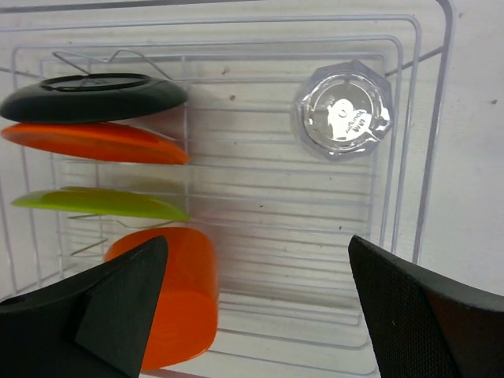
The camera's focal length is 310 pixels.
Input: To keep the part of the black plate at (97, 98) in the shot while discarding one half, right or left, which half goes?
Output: right
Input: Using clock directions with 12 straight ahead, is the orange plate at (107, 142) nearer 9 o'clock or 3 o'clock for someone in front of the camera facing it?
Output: 3 o'clock
